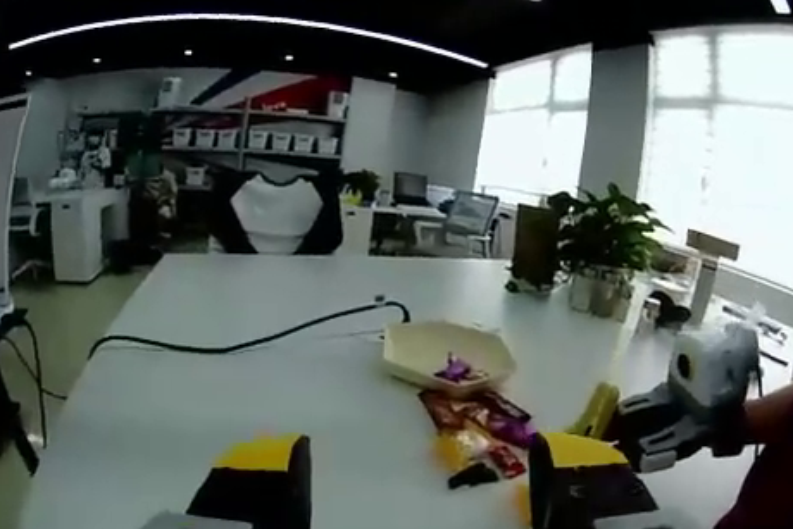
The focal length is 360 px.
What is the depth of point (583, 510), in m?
0.065
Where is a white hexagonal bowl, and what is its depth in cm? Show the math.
Location: (418, 345)
Edges: (384, 342), (510, 373)
Span in pixels = √((510 - 384)² + (373 - 342)²) = 130 px
Actual span ≈ 20.1 cm
Distance = focal length · actual span / span in pixels = 360 · 20.1 / 130 = 55.7 cm
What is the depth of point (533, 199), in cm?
346.4
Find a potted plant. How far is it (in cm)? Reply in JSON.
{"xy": [605, 236], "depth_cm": 92.4}
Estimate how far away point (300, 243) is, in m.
1.162
